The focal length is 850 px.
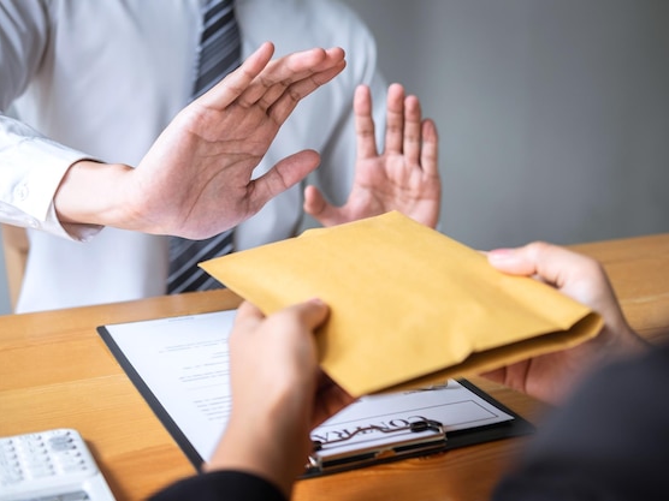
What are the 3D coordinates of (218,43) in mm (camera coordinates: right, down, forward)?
(-184, -327, 1343)

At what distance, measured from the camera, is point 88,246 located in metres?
1.38

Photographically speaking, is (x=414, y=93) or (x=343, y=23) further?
(x=414, y=93)

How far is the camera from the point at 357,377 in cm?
50

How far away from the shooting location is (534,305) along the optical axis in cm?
58

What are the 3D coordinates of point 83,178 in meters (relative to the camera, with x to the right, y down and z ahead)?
(-0.30, -0.09, 1.00)

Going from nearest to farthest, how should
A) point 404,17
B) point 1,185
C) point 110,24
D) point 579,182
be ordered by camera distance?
point 1,185
point 110,24
point 404,17
point 579,182

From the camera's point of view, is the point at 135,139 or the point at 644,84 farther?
the point at 644,84

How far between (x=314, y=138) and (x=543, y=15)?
1.20 meters

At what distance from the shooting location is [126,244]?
139 cm

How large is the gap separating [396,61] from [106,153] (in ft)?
3.60

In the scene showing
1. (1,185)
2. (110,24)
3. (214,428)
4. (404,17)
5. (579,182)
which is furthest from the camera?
(579,182)

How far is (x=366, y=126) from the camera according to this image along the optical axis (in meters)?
1.25

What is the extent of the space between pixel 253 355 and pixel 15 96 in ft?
3.22

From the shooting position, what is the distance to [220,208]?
1.01 meters

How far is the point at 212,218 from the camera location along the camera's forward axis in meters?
1.01

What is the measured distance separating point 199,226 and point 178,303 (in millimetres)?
112

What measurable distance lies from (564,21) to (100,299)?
1675 millimetres

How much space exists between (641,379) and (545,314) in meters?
0.29

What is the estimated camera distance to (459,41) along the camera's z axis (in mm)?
2340

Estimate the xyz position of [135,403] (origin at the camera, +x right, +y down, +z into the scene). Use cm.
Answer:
(-18, 14, 77)

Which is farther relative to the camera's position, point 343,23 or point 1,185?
point 343,23

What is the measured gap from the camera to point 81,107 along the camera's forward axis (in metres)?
1.36
